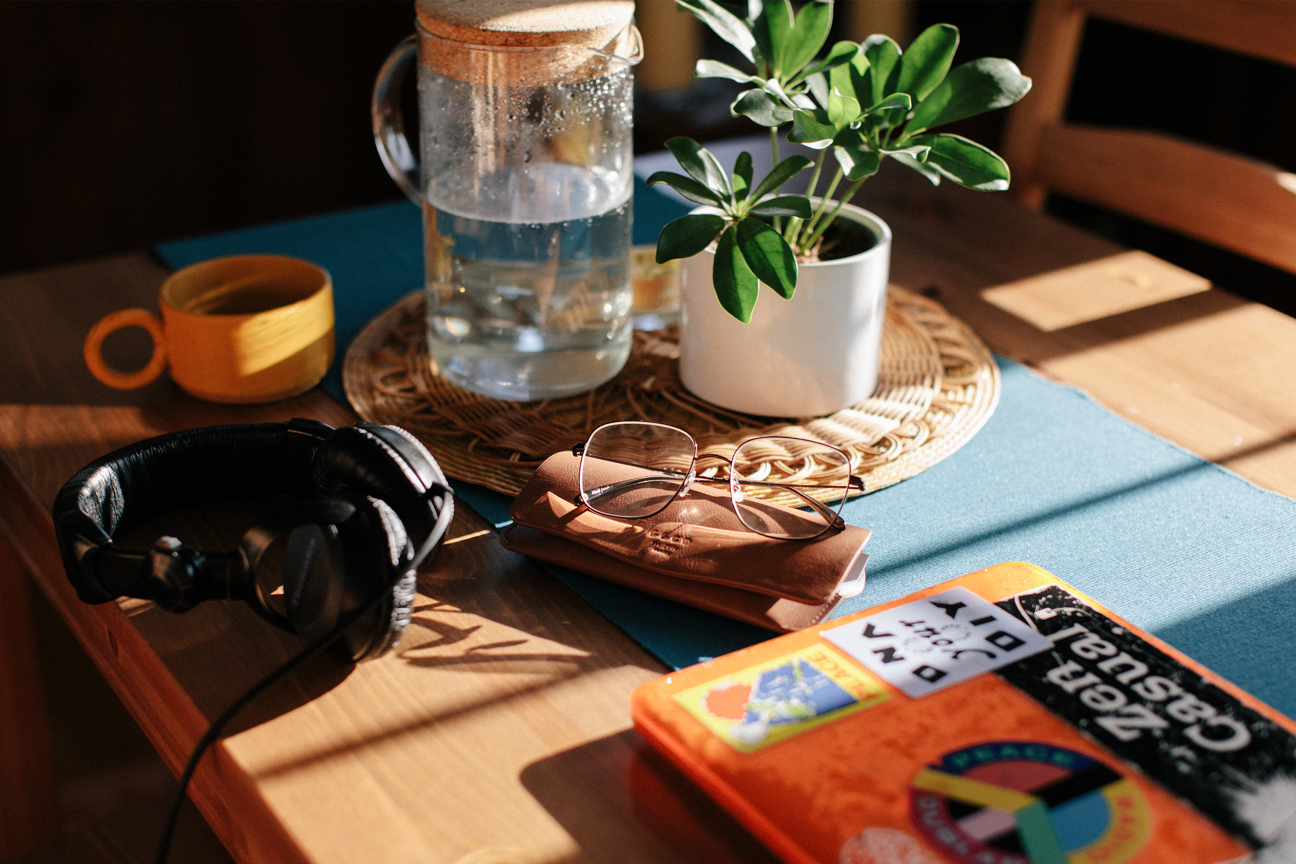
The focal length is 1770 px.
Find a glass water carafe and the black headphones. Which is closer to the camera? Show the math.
Glass water carafe: at (519, 208), depth ≈ 96.4 cm
Black headphones: at (323, 527), depth ≈ 76.6 cm
Depths: 76.6 < 96.4
Closer: black headphones
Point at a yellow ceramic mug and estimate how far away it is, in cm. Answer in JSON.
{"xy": [231, 330], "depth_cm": 96.8}
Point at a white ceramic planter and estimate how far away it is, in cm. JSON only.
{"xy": [791, 334], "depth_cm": 95.3}
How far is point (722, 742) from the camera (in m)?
0.733
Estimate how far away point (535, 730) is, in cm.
76.8
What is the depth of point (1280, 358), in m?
1.060
